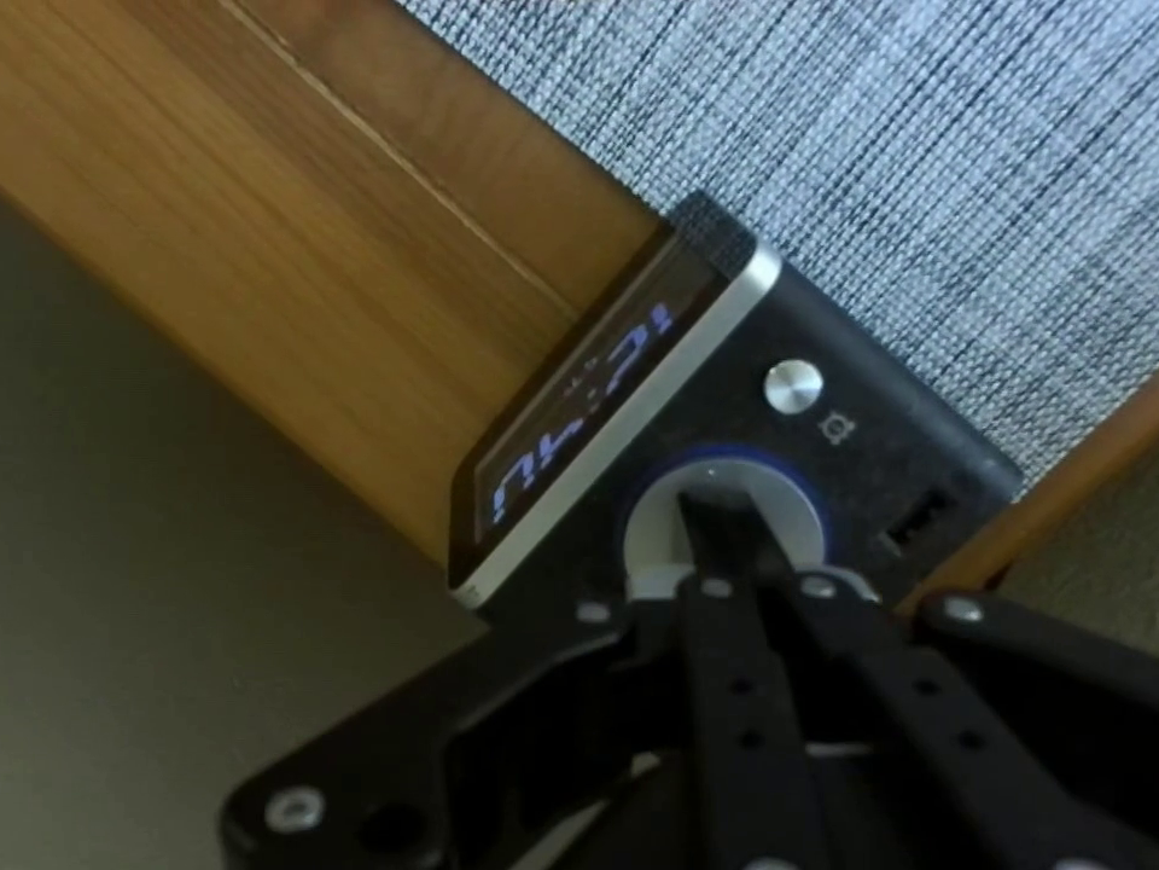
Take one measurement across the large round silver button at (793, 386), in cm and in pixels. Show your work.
True span ≈ 1.1 cm
Opposite edges: (763, 386), (822, 386)
Span in pixels = 822 − 763 = 59 px
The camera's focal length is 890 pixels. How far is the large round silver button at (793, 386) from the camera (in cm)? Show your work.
Depth = focal length × true span / span in pixels = 890 × 1.1 / 59 = 16.6 cm
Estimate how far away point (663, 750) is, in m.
0.12
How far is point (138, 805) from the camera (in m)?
0.41
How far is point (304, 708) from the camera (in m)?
0.52
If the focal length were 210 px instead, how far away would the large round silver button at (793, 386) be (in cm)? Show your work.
Depth = focal length × true span / span in pixels = 210 × 1.1 / 59 = 3.9 cm
